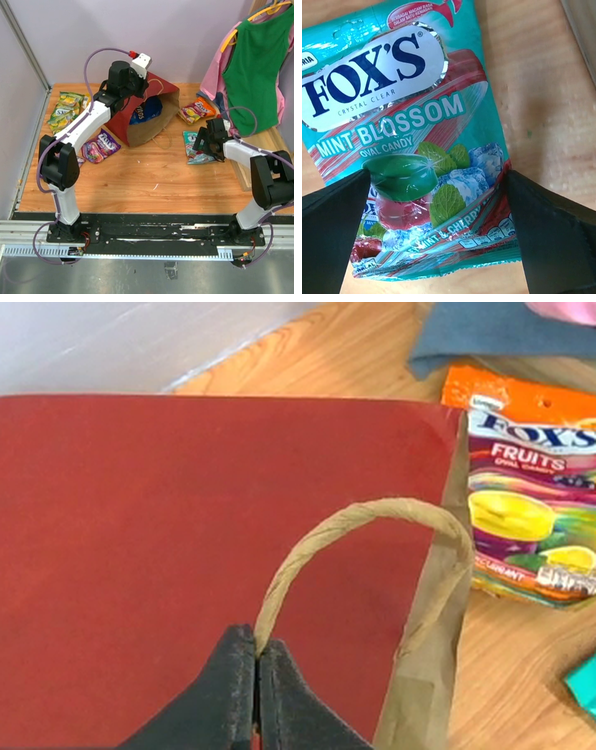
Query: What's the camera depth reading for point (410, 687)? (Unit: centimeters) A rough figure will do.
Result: 35
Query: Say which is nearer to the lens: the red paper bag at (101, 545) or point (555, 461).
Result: red paper bag at (101, 545)
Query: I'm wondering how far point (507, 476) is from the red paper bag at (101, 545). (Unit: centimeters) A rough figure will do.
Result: 26
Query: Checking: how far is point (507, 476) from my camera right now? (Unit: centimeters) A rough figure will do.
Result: 42
